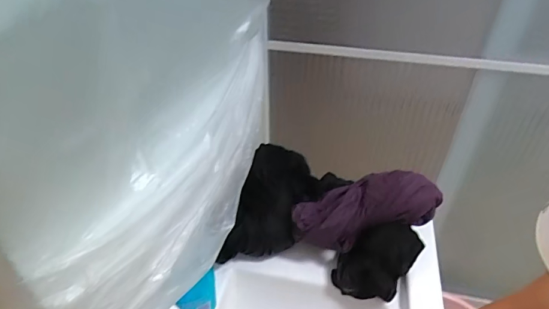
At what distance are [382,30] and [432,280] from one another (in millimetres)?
682

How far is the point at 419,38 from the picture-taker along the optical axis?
1.15 metres

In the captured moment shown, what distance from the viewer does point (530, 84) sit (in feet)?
3.03

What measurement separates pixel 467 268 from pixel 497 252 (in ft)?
0.35

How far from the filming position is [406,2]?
1.00 metres

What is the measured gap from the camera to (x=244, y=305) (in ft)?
2.29

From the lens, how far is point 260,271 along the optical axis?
27.25 inches

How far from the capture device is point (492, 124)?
990mm

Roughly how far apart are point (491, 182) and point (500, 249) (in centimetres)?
25.4

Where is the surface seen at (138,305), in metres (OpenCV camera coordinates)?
(-0.096, 0.107, 0.271)

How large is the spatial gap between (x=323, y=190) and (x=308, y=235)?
0.10 m

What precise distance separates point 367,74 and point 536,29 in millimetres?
371

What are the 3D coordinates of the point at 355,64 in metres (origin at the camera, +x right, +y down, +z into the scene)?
(0.206, -0.229, 0.975)

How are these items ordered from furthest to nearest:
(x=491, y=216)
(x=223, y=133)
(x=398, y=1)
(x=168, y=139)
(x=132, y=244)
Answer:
(x=491, y=216), (x=398, y=1), (x=223, y=133), (x=168, y=139), (x=132, y=244)

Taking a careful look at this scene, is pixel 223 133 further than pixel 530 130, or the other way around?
pixel 530 130

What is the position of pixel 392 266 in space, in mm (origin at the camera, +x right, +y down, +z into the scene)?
(194, 183, 629)

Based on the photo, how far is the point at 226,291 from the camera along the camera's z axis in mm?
688

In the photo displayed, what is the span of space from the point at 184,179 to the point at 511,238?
119.6 cm

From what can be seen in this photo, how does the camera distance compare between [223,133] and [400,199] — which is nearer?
[223,133]

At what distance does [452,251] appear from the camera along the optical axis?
1213 millimetres

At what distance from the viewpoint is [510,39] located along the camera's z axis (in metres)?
0.82

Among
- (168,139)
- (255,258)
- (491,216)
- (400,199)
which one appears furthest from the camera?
(491,216)

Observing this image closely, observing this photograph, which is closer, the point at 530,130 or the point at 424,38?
the point at 530,130
